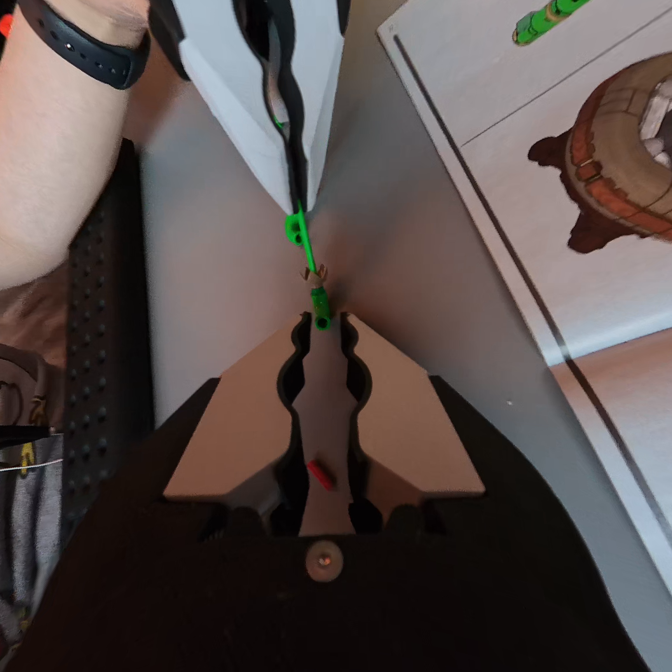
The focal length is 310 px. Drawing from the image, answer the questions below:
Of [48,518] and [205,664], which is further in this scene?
[48,518]

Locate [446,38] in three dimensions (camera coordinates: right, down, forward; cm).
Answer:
(5.2, -14.1, 15.3)

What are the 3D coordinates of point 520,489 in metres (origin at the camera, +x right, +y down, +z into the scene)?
(0.038, 0.032, 0.065)

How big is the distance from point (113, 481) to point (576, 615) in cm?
8.6

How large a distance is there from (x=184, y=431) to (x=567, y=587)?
0.266ft

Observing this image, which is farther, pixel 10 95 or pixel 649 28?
pixel 10 95

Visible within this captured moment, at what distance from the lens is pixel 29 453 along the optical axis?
0.867 feet

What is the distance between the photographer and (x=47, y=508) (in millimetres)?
257

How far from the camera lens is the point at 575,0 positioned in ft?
0.416

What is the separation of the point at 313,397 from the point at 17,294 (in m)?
3.094

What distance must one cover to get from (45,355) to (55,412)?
69.28 inches

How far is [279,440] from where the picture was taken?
7.4cm

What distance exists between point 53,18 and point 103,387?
219mm

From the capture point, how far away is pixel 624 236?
0.105 meters

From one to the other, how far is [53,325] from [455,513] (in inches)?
86.76

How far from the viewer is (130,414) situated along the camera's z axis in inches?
8.31

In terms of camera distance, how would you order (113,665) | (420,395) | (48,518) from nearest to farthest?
(113,665) < (420,395) < (48,518)

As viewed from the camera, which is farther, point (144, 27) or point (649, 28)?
point (144, 27)

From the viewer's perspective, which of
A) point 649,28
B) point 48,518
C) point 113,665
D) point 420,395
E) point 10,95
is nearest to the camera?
point 113,665

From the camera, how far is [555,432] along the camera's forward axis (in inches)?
4.25

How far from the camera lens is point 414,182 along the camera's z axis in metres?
0.150

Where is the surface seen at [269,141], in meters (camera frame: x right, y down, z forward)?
(-0.026, -0.074, 0.121)

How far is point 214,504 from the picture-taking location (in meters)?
0.061
